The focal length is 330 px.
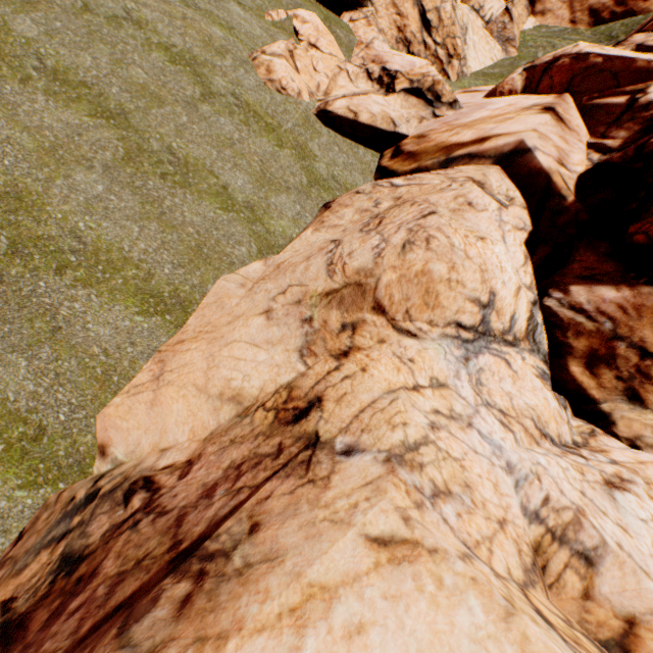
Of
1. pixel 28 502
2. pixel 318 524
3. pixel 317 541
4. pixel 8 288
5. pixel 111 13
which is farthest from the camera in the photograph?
pixel 111 13

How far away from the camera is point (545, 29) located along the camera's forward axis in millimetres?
21562

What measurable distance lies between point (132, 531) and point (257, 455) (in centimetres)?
153

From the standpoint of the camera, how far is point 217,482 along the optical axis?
12.8ft

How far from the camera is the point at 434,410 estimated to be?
441cm

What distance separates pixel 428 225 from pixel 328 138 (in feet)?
20.8

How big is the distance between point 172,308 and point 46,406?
254cm

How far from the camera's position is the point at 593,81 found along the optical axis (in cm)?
1060

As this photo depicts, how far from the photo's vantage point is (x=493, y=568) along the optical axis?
259cm

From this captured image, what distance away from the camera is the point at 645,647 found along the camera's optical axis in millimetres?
2934

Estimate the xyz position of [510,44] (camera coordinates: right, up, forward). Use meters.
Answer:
(11.20, 17.16, 19.86)

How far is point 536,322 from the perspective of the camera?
245 inches

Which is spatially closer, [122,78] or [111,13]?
[122,78]

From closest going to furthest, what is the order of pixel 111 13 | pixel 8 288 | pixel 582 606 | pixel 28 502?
1. pixel 582 606
2. pixel 28 502
3. pixel 8 288
4. pixel 111 13

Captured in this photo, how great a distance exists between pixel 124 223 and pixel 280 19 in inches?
474

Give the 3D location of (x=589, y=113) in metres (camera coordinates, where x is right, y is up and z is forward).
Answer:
(8.30, 6.72, 10.32)

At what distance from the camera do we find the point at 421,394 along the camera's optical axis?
4648mm

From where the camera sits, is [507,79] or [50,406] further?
[507,79]

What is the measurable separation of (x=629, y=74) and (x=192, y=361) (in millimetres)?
14959

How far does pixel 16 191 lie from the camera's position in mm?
6117

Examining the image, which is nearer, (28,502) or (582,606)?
(582,606)

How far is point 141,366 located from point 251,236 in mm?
3764

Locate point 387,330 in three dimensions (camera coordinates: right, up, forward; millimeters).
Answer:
(1046, -62, 5625)
